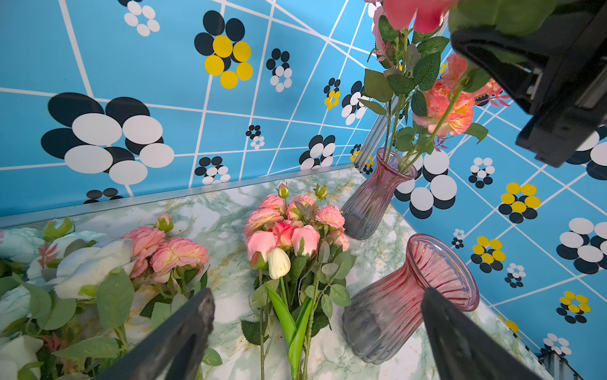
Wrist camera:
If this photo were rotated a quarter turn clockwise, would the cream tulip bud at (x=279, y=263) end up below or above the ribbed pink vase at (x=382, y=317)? above
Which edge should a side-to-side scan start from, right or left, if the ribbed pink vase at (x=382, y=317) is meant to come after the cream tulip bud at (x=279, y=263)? left
